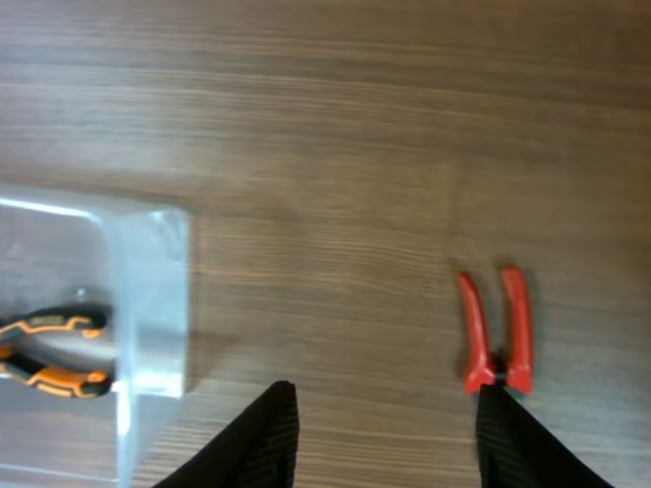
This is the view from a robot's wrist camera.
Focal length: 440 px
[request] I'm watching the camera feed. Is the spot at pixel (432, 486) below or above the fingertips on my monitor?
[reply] below
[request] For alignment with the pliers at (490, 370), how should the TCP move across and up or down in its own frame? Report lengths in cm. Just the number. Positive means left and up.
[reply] (-7.6, -15.6)
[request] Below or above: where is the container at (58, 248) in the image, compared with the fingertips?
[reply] above
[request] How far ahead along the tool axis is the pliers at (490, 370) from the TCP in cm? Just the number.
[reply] 19.2
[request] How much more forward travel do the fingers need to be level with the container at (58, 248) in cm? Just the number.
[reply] 22.7
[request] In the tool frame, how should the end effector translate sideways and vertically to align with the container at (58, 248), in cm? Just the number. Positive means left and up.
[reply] (25.3, -7.2)
